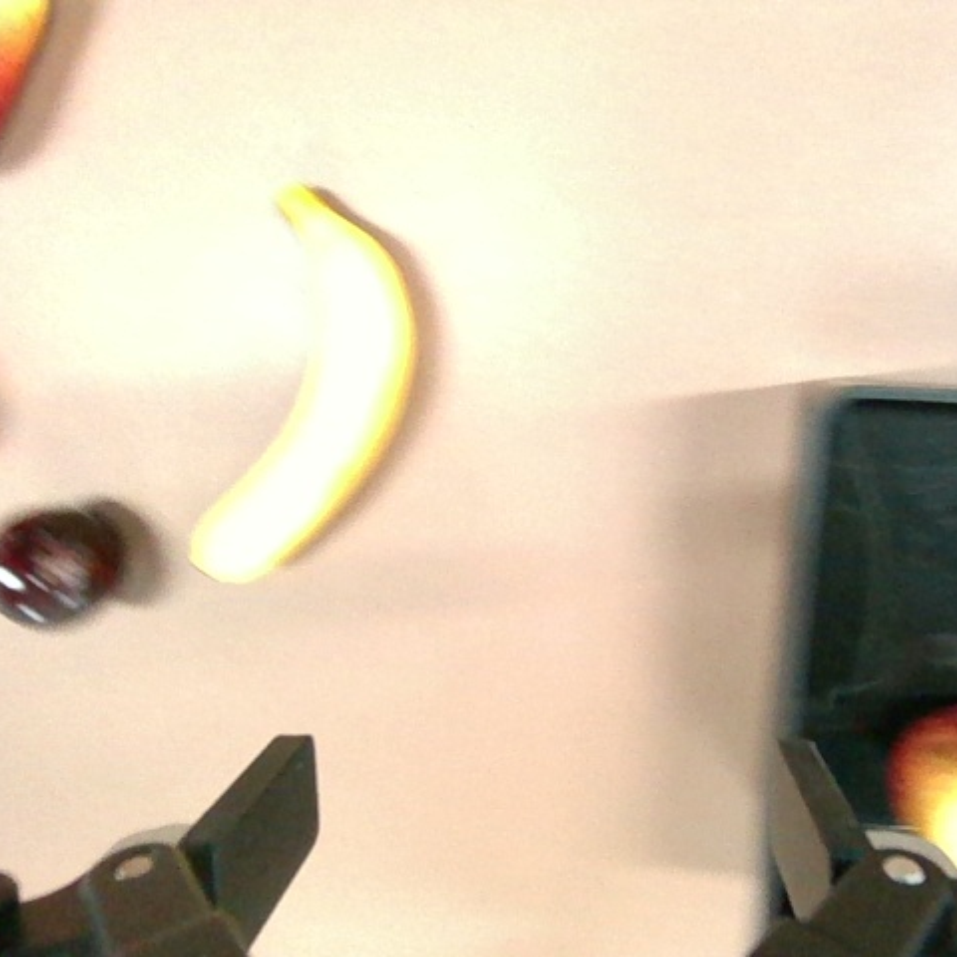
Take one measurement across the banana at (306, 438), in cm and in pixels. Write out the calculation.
True span: about 16.3 cm
Opposite edges: (274, 568), (360, 227)
Span in pixels = sqrt((360 - 274)^2 + (568 - 227)^2) = 352 px
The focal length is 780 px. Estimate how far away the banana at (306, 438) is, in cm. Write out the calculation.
Distance from the camera = focal length * true span / span in pixels = 780 * 16.3 / 352 = 36.1 cm
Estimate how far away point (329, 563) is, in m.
0.394
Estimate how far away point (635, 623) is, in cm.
37.7
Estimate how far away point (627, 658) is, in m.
0.383
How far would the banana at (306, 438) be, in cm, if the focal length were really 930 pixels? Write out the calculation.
Distance from the camera = focal length * true span / span in pixels = 930 * 16.3 / 352 = 43.1 cm
